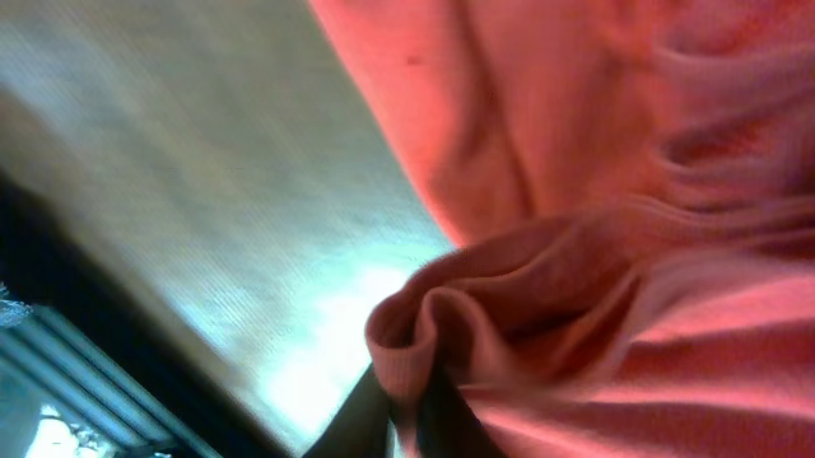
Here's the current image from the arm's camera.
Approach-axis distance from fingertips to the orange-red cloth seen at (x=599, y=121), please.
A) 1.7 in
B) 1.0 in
B)
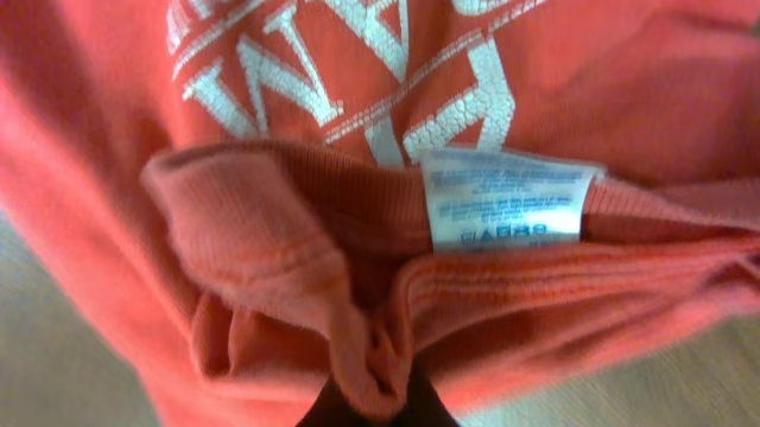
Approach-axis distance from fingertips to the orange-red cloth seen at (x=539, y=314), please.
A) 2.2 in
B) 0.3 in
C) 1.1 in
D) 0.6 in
C)
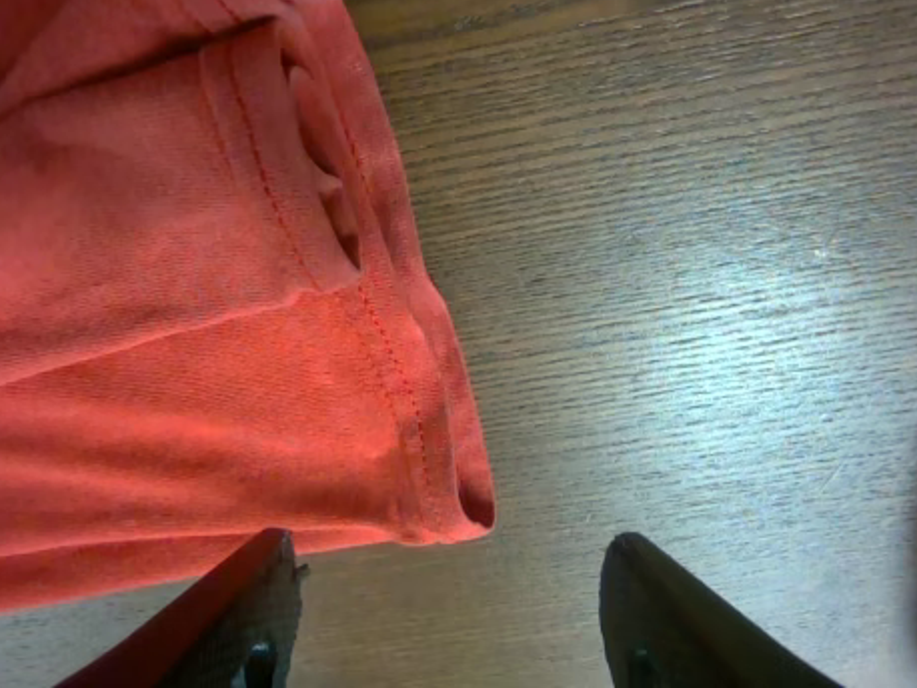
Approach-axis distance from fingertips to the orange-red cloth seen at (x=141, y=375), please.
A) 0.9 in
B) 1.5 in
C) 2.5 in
C)
